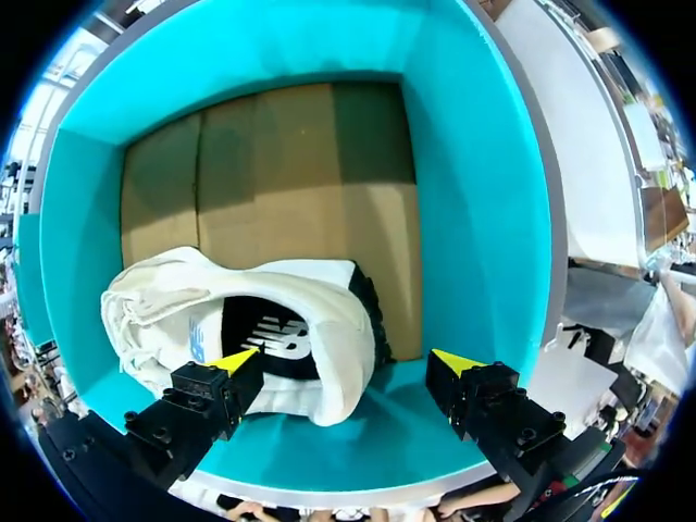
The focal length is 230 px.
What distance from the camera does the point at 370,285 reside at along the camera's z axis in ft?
0.65

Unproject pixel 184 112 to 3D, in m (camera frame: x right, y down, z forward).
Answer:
(-0.182, -0.173, 0.166)

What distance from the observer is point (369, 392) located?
0.511 feet

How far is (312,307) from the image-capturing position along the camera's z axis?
10.5 centimetres

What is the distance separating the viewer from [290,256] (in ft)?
0.64

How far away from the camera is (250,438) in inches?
3.80

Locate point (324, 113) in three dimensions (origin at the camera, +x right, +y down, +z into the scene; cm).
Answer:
(-2.0, -14.4, 18.2)

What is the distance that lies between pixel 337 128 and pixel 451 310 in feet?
0.59

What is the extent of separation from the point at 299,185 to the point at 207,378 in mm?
167

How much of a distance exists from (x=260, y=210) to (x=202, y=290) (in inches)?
4.23

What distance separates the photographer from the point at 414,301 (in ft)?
0.67

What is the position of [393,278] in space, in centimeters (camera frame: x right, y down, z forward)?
(4.1, 1.1, 20.0)

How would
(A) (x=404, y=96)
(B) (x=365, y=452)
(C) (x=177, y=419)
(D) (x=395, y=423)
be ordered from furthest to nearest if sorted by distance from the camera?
(A) (x=404, y=96) > (D) (x=395, y=423) > (B) (x=365, y=452) > (C) (x=177, y=419)

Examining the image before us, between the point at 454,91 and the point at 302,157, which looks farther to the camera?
the point at 302,157

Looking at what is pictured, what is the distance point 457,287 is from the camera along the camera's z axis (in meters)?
0.14

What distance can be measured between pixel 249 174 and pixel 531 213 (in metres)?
0.21

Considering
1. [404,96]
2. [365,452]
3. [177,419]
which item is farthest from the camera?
[404,96]

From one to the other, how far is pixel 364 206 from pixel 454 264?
9.1 centimetres

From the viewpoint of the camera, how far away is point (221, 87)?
0.508ft

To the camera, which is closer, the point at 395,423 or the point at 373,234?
the point at 395,423

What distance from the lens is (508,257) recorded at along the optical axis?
0.272 ft

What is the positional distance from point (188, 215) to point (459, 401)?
25.7 cm

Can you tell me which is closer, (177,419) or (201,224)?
(177,419)
